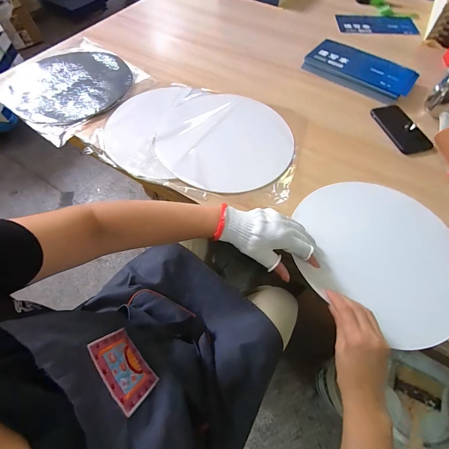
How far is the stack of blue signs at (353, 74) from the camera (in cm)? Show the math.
Opposite edges: (310, 51), (409, 91)
Actual size ≈ 28.8 cm
Size in pixels = √((409 − 310)² + (91 − 51)²) = 107 px
Focal length ≈ 260 px
Distance from the camera = focal length × actual size ÷ size in pixels = 260 × 28.8 ÷ 107 = 70.0 cm
